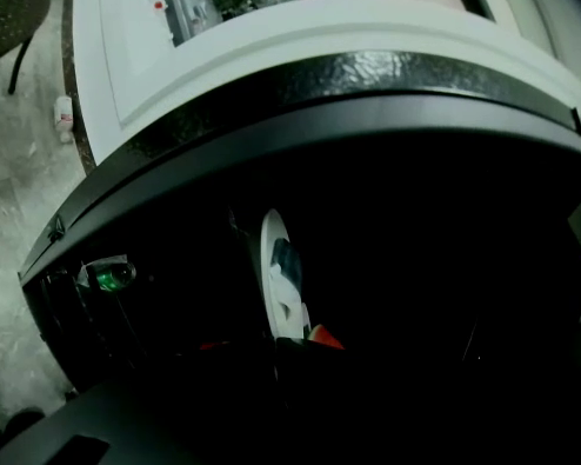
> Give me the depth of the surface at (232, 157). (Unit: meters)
~0.056m
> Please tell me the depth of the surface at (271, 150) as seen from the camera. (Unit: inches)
~2.2in
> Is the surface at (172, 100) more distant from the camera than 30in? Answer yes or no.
No
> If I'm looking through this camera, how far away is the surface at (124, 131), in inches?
~14.1in
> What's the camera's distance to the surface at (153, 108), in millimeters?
~346mm
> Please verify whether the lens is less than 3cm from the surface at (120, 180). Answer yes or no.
No
